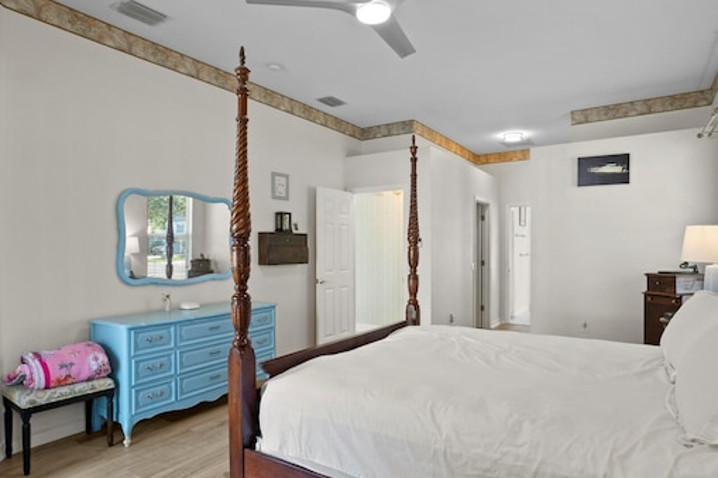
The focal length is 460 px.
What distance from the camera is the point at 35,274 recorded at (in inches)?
119

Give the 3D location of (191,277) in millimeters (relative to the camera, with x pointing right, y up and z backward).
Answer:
(-1456, -333, -4008)

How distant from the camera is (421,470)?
1.60 meters

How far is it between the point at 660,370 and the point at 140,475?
276cm

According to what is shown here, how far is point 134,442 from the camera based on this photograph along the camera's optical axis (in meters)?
3.06

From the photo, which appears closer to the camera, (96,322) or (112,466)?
(112,466)

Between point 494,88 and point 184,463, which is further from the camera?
point 494,88

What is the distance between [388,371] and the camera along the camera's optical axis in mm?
2097

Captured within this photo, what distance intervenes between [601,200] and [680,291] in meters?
1.46

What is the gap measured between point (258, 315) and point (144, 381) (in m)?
1.12

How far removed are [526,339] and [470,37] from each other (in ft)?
7.60

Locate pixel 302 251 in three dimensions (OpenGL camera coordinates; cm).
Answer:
(-63, -14, -516)

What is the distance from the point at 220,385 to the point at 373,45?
2.96m

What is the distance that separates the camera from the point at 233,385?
211 cm

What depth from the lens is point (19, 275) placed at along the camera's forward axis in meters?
2.93

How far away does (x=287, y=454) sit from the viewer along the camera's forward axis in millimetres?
1965

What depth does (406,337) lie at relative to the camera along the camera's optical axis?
2833 mm

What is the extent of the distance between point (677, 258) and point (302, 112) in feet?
14.1

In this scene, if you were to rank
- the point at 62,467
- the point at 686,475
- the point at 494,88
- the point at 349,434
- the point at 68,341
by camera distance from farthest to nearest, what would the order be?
the point at 494,88 → the point at 68,341 → the point at 62,467 → the point at 349,434 → the point at 686,475

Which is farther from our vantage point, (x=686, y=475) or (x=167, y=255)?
(x=167, y=255)

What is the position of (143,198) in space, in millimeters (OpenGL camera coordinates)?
(-1702, 321, -3657)

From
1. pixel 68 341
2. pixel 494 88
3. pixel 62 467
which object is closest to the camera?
pixel 62 467

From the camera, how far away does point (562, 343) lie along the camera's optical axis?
2664mm
